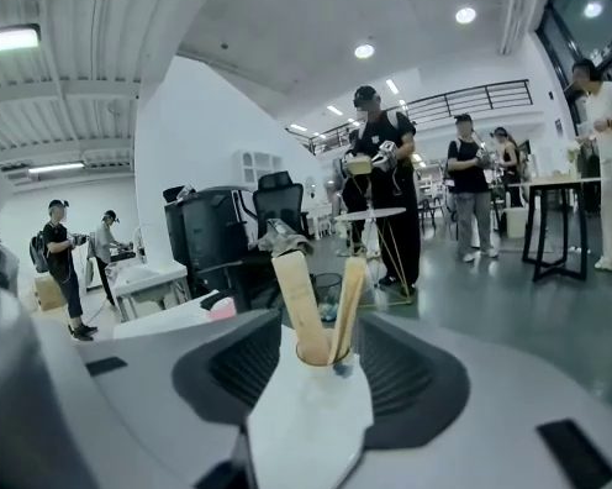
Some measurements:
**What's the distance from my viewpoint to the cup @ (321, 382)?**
0.7 ft

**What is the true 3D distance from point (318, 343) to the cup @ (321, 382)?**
0.2 ft

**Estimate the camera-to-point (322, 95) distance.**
19.0 ft

